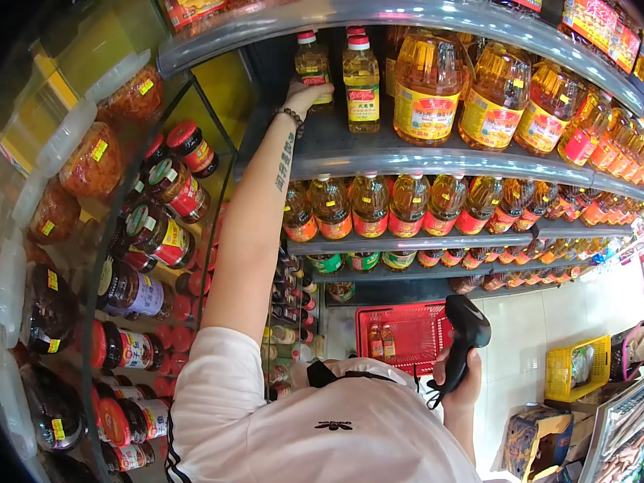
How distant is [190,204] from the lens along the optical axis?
1.200 feet

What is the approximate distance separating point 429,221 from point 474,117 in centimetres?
40.5

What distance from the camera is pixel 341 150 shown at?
501mm

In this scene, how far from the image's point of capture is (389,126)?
44.5cm

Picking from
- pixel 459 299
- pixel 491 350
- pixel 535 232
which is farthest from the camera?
pixel 491 350

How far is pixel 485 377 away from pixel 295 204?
174.0 centimetres

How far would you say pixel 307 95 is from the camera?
41.3 centimetres

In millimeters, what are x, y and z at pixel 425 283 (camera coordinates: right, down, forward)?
(694, 283, 1552)

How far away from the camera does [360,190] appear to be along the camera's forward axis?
597 mm

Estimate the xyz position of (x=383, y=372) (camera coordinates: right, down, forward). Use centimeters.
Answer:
(14.5, 31.6, 52.6)

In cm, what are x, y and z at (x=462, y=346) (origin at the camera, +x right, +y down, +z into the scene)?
(22.1, 16.7, 32.0)

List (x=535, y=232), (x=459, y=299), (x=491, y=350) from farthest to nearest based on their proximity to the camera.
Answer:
(x=491, y=350) → (x=535, y=232) → (x=459, y=299)

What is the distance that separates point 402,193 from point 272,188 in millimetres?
368

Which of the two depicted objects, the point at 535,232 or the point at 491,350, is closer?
the point at 535,232

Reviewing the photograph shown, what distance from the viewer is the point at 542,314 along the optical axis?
132.9cm

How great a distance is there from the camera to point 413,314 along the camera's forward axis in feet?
4.177

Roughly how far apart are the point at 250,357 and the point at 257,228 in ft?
0.512

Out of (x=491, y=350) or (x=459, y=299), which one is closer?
(x=459, y=299)

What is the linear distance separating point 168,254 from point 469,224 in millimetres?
789

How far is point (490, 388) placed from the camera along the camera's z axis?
4.103ft

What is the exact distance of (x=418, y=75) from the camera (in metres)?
0.283

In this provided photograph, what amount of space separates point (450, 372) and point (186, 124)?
0.631 meters
